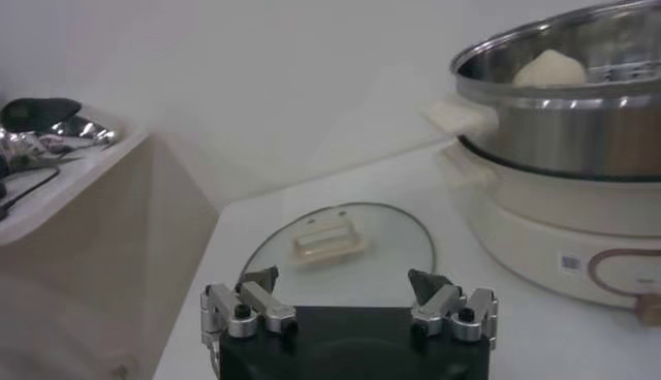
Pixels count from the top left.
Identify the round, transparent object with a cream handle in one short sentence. It is a glass pot lid.
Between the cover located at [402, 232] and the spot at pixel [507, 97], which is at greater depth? cover located at [402, 232]
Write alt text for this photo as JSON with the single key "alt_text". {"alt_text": "A robot gripper faces a white countertop with a glass lid lying on it and an electric steamer holding a pale bun on the right."}
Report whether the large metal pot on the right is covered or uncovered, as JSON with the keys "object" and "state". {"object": "large metal pot", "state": "uncovered"}
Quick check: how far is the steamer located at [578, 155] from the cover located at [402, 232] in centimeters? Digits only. 27.3
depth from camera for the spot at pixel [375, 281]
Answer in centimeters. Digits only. 43.1
